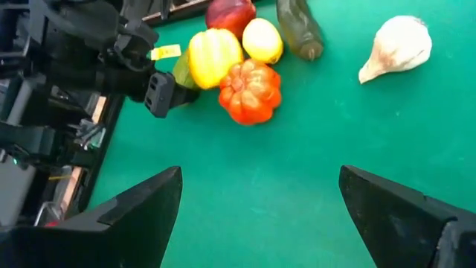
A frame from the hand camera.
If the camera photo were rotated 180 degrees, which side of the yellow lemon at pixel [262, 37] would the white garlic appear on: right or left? left
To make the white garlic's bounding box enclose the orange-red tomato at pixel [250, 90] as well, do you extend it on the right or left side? left
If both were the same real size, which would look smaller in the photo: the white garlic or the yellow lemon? the yellow lemon
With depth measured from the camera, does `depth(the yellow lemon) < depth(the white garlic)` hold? no
